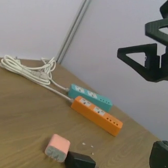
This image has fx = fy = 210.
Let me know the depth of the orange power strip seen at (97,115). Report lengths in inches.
around 23.5 inches
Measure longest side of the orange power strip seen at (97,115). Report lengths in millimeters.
around 156 millimeters
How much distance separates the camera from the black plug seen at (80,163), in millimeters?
around 380 millimeters
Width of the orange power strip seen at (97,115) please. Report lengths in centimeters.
around 4.7 centimeters
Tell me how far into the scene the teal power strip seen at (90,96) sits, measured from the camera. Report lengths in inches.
around 27.3 inches
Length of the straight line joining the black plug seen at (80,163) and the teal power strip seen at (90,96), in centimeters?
around 33.6 centimeters
